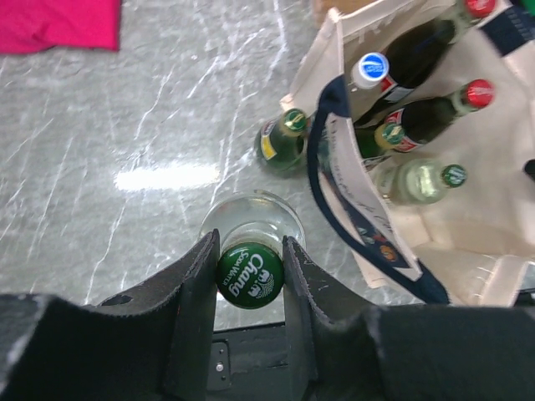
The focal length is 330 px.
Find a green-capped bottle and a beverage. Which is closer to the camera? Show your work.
Green-capped bottle: pixel (281, 139), depth ≈ 37.5 cm
Beverage: pixel (415, 54), depth ≈ 33.4 cm
Comparison: 33.4 < 37.5
Closer to the camera: beverage
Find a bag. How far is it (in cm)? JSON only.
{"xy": [405, 251], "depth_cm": 31.0}
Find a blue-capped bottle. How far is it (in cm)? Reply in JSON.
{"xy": [369, 71], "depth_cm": 33.0}
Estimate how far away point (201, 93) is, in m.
0.518
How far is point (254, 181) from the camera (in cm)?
52.2
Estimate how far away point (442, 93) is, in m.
0.410
